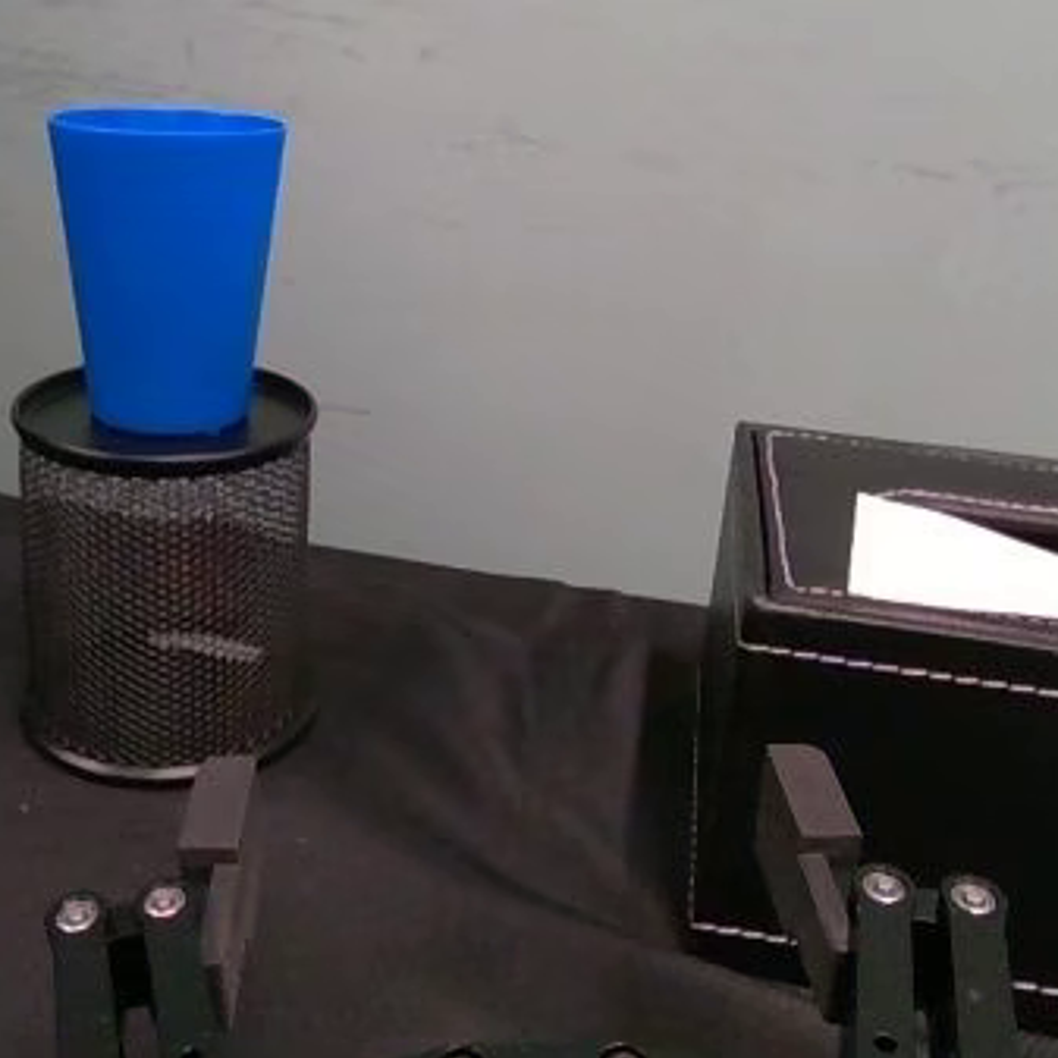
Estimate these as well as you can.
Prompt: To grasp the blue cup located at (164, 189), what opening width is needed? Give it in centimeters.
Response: 5.0 centimeters, roughly.

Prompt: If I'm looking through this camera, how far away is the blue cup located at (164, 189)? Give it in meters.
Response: Roughly 0.301 meters.

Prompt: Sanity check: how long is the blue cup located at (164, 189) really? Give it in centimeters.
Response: I'd say 9.3 centimeters.

